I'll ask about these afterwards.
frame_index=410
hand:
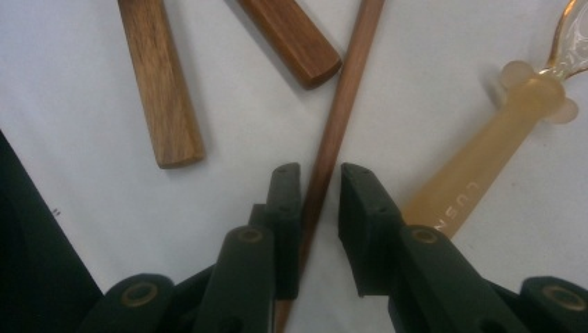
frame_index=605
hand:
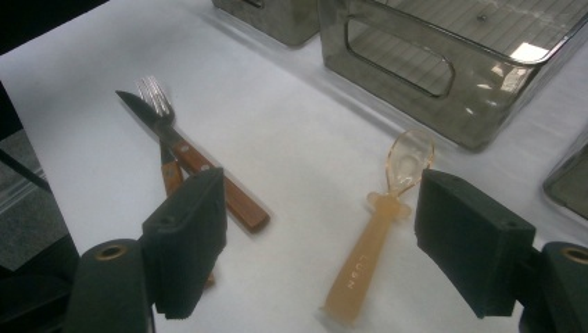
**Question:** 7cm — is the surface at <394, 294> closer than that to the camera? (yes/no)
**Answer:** no

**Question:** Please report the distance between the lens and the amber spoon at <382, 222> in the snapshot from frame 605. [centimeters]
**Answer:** 17.8

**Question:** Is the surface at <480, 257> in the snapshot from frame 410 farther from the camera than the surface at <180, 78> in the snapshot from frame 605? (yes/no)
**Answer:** no

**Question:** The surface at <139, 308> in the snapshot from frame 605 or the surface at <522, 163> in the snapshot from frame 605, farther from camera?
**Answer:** surface at <522, 163> in the snapshot from frame 605

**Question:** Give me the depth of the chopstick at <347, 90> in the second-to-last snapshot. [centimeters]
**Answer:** 10.6

